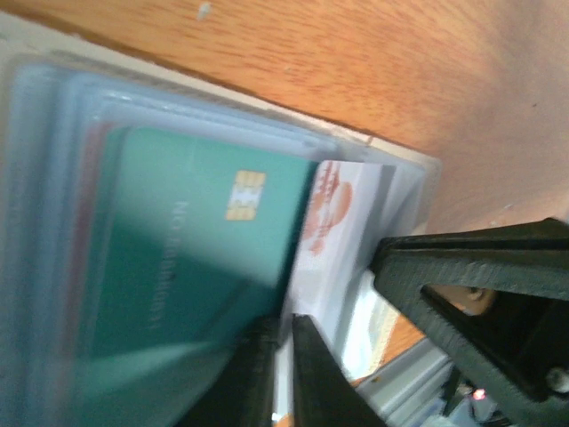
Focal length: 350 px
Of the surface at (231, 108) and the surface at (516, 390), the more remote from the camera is the surface at (516, 390).
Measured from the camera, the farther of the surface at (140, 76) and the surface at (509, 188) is the surface at (509, 188).
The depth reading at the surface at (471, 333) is five inches.
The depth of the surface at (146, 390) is three inches.
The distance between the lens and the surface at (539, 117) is nine inches.
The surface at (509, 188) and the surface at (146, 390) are ten inches apart.
